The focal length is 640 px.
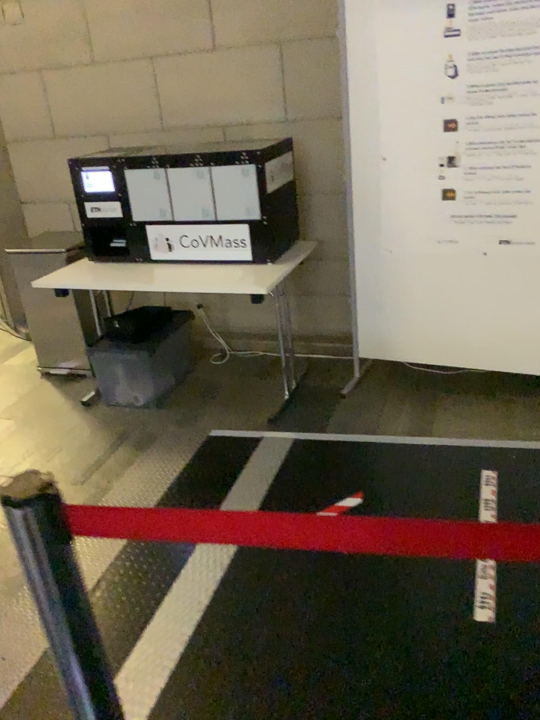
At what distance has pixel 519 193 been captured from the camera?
2.65 metres

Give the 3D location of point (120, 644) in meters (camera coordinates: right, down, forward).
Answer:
(-0.44, 0.83, 1.89)

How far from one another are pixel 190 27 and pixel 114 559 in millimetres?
2816

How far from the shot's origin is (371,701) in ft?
5.20

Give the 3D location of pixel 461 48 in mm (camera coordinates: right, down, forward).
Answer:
(766, -1243, 2528)

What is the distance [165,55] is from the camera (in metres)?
3.58

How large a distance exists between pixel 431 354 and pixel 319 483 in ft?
3.48

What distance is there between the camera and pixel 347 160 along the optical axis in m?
3.12

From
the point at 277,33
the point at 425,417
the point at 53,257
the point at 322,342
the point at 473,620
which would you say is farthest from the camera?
the point at 53,257

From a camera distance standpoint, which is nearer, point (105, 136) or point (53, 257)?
point (105, 136)

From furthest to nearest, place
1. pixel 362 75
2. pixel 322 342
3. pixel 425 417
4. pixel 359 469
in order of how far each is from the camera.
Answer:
1. pixel 322 342
2. pixel 425 417
3. pixel 362 75
4. pixel 359 469

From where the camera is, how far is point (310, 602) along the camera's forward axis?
192 cm

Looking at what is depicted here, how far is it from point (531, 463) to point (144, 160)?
213 centimetres

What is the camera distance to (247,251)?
2993 mm

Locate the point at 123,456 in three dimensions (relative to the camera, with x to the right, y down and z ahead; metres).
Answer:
(-0.66, 0.43, 2.88)

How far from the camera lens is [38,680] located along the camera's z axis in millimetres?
1824

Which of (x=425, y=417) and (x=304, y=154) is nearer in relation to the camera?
(x=425, y=417)

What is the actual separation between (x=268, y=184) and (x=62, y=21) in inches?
70.0

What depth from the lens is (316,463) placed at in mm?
2584

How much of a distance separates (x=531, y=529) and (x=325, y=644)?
4.07 ft

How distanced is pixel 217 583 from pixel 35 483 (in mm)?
1332

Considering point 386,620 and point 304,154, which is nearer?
point 386,620

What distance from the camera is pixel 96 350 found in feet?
10.9
